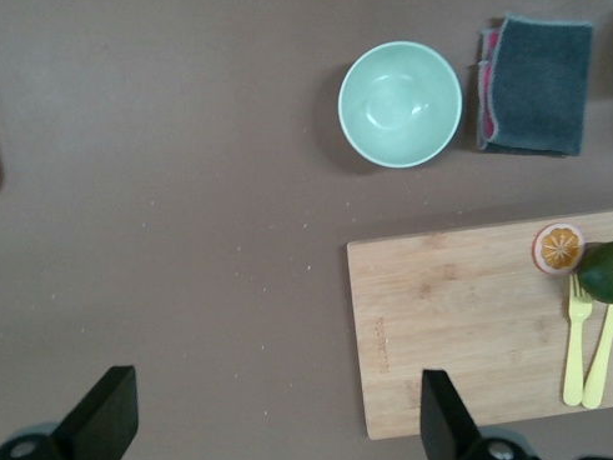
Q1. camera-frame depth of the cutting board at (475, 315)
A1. 54.5 cm

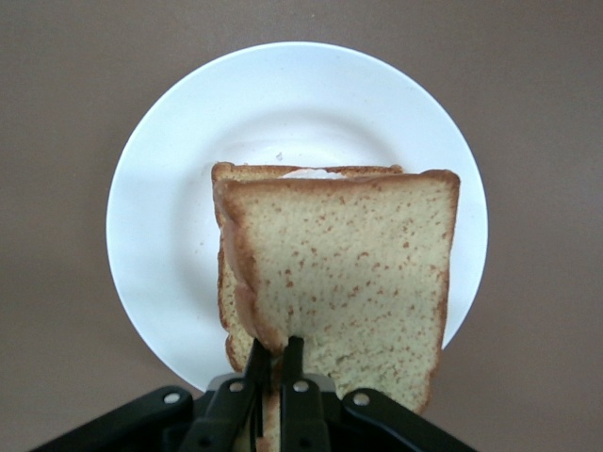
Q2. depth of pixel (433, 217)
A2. 16.2 cm

